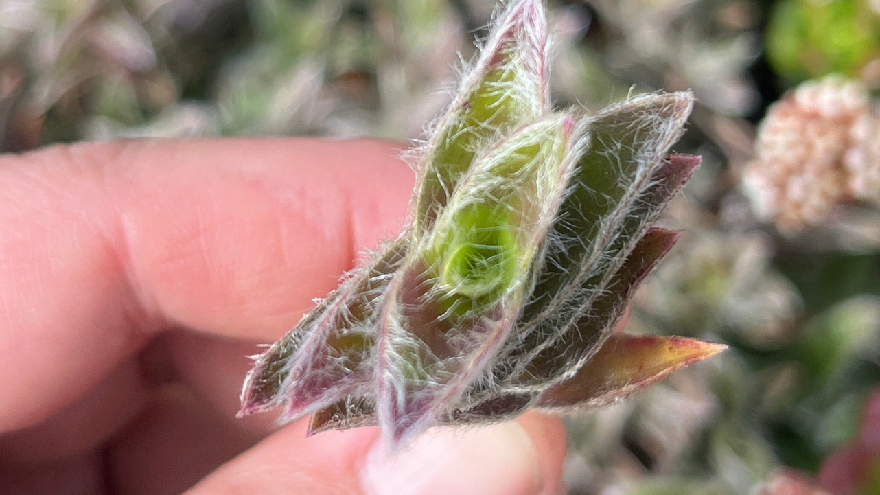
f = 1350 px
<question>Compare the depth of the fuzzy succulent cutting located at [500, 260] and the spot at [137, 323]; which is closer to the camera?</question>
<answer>the fuzzy succulent cutting located at [500, 260]</answer>
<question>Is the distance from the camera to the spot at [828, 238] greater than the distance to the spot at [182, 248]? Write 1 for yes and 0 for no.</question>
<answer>1</answer>
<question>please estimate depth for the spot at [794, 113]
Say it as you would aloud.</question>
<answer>eighteen centimetres</answer>
